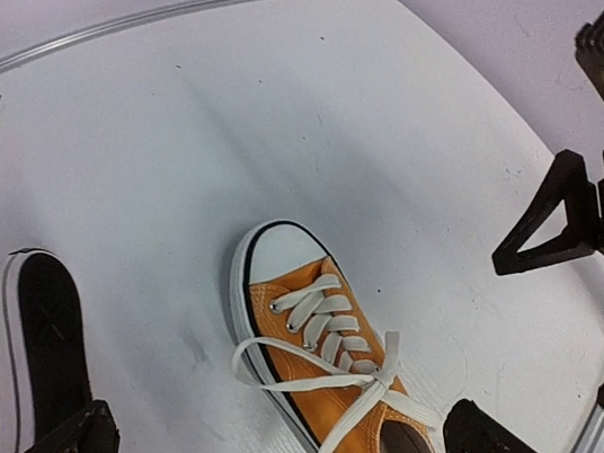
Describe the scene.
An orange sneaker with a white toe cap and loosely tied white laces sits on a pale, smooth surface. A dark object with a pale edge is at the left, and black gripper parts show at the right and along the bottom edge.
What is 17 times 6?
17 times 6 is 102.
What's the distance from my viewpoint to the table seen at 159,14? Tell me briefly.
From the lens, the table seen at 159,14 is about 17.0 in away.
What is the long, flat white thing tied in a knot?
It is a shoelace.
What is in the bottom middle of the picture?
It is an orange canvas sneaker with white laces.
